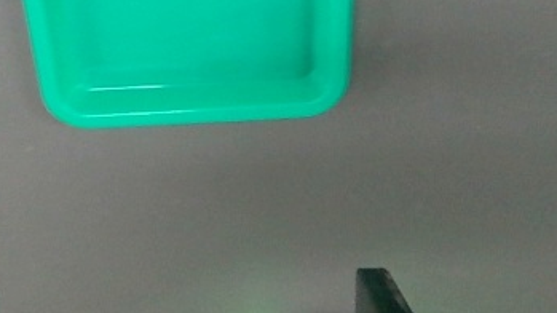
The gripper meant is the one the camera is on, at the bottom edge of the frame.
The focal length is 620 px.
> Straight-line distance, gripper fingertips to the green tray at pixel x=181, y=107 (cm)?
About 38.4 centimeters.
